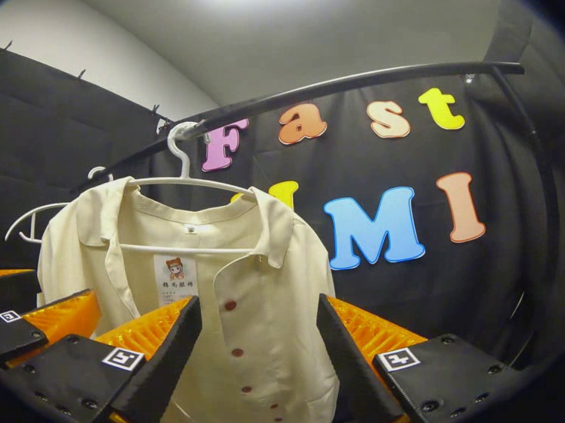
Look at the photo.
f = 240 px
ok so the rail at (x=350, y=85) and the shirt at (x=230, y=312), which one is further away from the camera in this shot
the shirt
